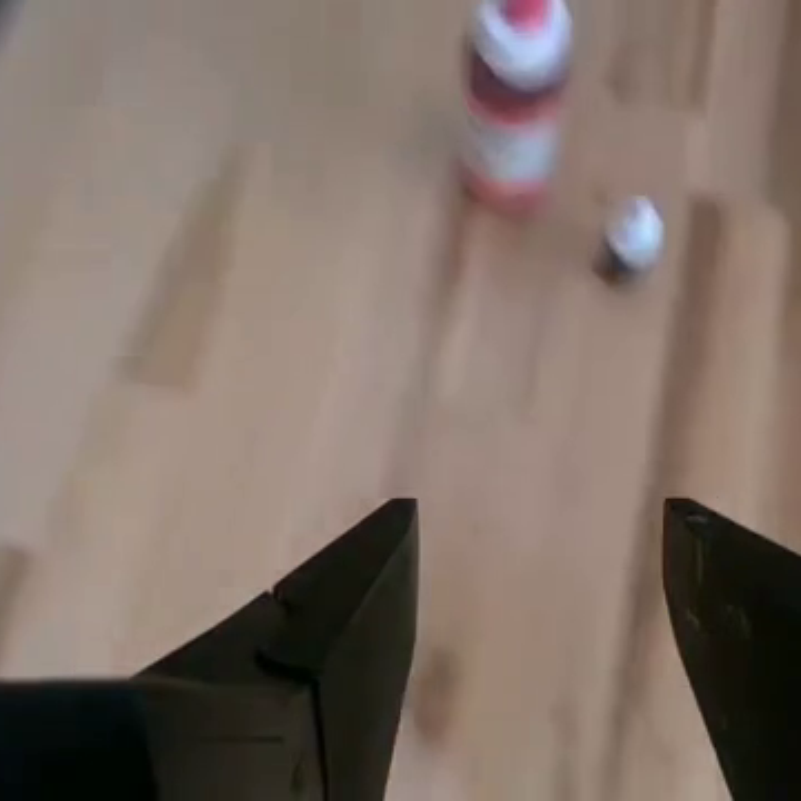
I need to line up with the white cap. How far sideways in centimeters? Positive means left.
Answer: -4.5
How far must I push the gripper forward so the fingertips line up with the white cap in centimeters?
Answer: 17.2
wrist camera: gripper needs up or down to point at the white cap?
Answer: up
